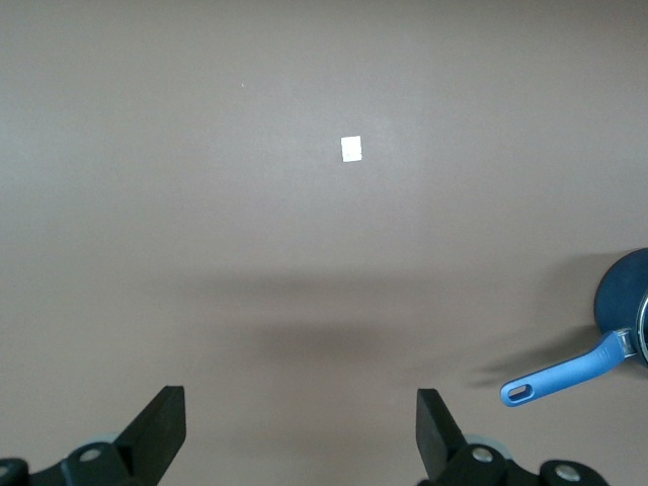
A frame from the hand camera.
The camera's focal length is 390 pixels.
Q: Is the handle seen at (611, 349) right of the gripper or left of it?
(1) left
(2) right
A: 2
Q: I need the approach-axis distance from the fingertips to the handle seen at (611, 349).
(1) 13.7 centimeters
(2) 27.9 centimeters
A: 2
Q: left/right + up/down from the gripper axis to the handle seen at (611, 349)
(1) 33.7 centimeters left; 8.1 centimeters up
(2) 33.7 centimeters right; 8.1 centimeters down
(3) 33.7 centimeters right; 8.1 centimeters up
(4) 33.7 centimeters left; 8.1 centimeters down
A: 2
